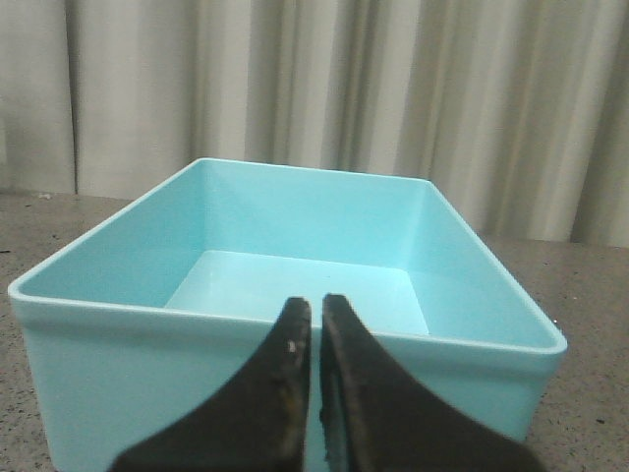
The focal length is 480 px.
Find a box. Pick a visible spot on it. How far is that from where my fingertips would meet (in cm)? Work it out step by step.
Where the fingertips would meet: at (313, 354), depth ≈ 11.6 cm
Box: at (144, 314), depth ≈ 20.0 cm
Forward = object depth - fingertip depth = 20.0 - 11.6 = 8.4 cm
Right of the fingertips ≈ -7.0 cm
Down from the fingertips ≈ 0.7 cm
Distance = sqrt(forward^2 + right^2 + down^2) = sqrt(8.4^2 + (-7.0)^2 + 0.7^2) = 11.0 cm
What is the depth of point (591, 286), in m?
0.56
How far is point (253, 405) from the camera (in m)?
0.07
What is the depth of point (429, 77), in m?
0.65
